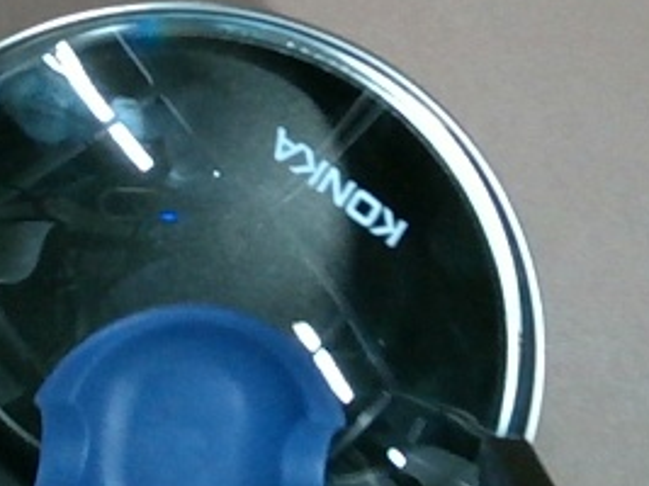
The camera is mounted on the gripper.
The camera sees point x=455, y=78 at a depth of 0.300 metres.
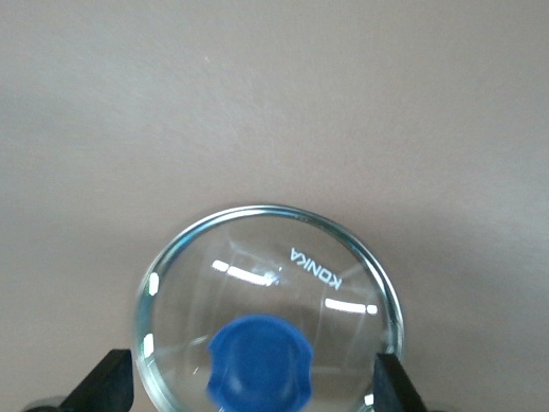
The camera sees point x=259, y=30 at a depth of 0.256 metres.
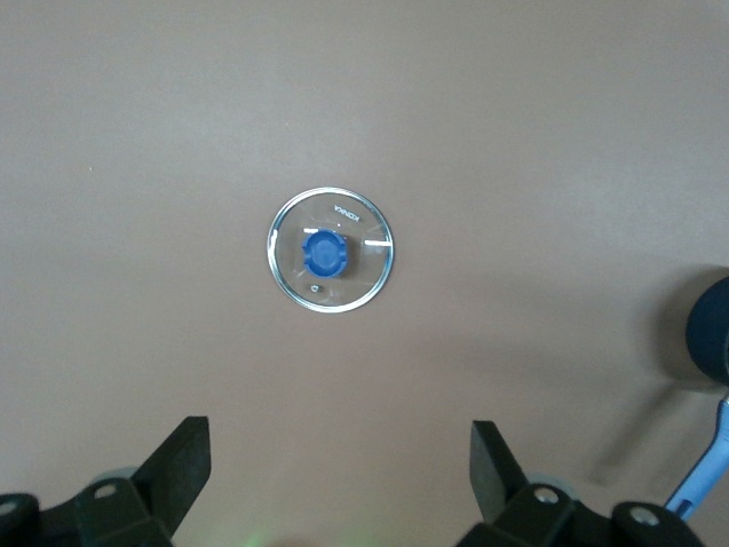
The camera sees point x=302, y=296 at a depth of 0.628 metres.
